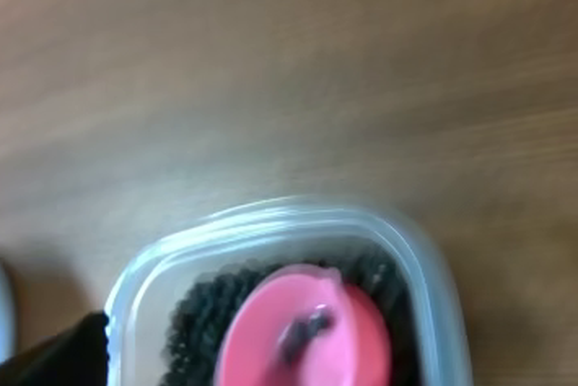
In the gripper's forward direction, the gap from the tips to the pink plastic measuring scoop seen at (x=302, y=373) measures 9 cm.
Relative to where the gripper currently aims, the pink plastic measuring scoop seen at (x=302, y=373) lies 3 cm left and 10 cm down.
